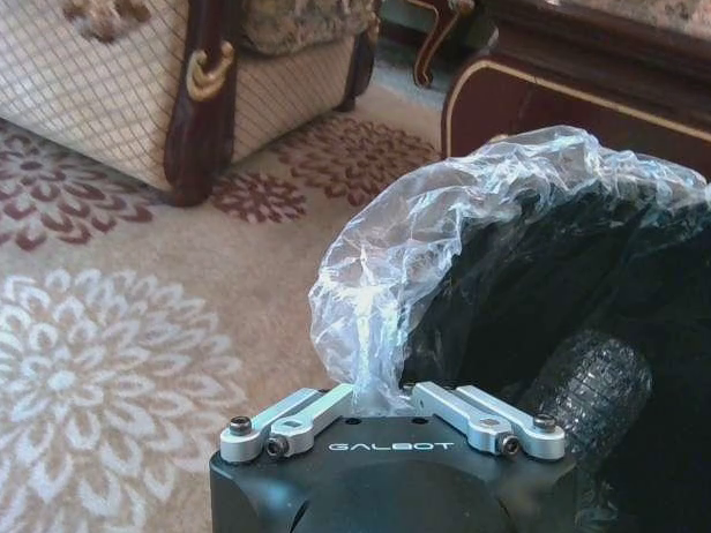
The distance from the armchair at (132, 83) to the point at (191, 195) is 23cm.
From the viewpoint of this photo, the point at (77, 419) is 55cm away.
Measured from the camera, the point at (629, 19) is 59cm away.
